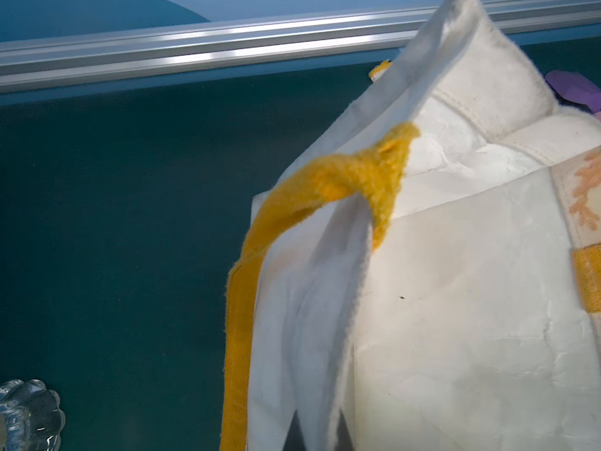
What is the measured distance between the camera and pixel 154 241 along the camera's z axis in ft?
1.10

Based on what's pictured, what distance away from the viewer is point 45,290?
12.30 inches

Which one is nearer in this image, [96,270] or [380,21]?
[96,270]

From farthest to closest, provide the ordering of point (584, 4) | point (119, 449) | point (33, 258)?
point (584, 4) > point (33, 258) > point (119, 449)

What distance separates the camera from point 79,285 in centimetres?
31.5

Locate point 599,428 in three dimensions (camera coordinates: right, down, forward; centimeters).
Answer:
(21.8, 13.7, 18.6)

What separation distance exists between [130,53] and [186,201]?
15.8 centimetres

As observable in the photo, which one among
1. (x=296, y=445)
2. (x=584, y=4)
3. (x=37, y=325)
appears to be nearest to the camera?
(x=296, y=445)

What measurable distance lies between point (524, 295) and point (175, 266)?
0.34 m

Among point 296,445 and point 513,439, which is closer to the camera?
point 296,445

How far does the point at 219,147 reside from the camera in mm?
382

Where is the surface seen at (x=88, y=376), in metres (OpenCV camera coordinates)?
(-0.212, 0.142, 0.284)

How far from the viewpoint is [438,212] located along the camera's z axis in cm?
21.6

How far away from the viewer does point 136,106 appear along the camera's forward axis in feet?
1.31

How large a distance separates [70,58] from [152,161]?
11.8 cm

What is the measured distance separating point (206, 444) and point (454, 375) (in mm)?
236

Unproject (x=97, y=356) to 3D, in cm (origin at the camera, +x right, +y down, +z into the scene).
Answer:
(-20.7, 12.6, 29.1)

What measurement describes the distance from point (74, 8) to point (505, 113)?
42.5 centimetres

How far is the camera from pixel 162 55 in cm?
34.1

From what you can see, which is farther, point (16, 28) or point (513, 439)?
point (16, 28)

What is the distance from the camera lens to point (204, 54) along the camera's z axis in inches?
13.86

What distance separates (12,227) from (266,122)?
0.32m

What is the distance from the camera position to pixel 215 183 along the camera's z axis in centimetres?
36.3
